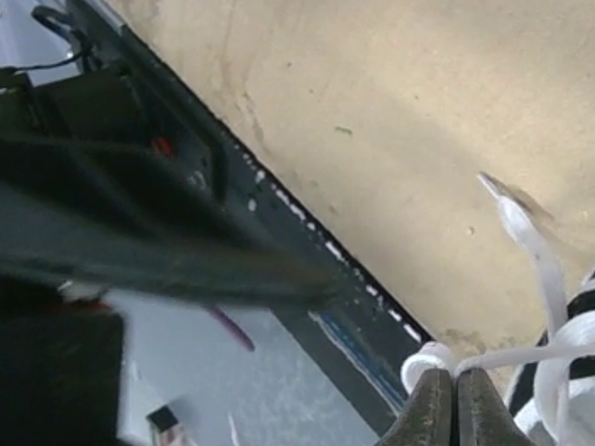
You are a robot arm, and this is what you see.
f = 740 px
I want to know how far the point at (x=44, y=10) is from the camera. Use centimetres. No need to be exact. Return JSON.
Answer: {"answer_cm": 62}
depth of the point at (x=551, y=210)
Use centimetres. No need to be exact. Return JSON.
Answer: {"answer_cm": 28}
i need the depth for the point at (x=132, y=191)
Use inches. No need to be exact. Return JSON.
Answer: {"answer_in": 8}
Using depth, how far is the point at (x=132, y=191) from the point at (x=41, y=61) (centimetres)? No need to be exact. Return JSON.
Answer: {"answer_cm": 57}
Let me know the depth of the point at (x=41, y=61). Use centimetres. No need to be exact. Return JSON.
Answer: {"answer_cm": 73}
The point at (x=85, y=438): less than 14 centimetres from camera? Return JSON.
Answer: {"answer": false}
